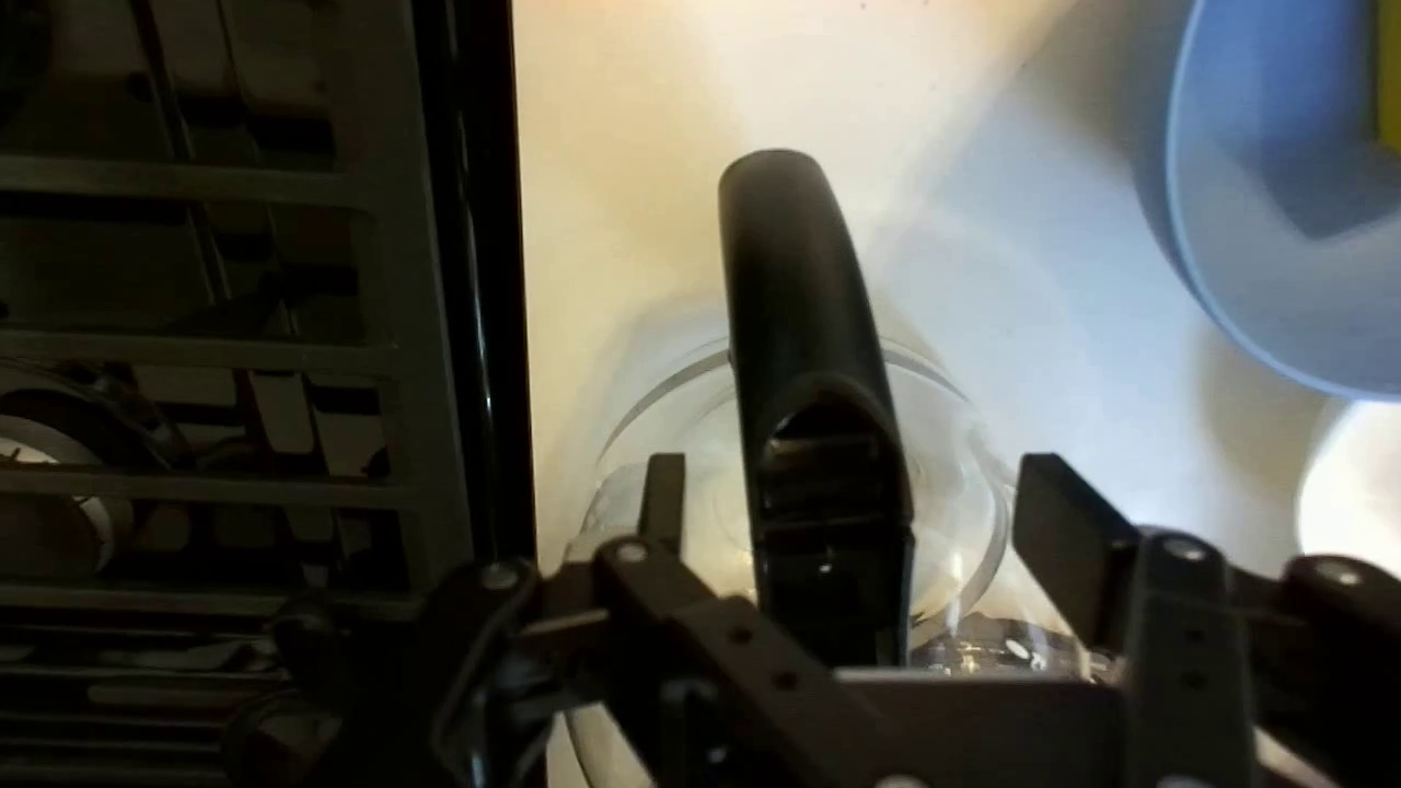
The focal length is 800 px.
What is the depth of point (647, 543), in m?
0.12
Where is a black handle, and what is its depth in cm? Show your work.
Pixel: (810, 317)
Opposite edges: (740, 417), (892, 401)
Apparent size = sqrt((892 - 740)**2 + (417 - 401)**2) = 153 px
Physical size ~ 2.7 cm
Distance from the camera = focal length * physical size / apparent size = 800 * 2.7 / 153 = 14.1 cm
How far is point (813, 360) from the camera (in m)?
0.14
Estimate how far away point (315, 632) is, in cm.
26.9
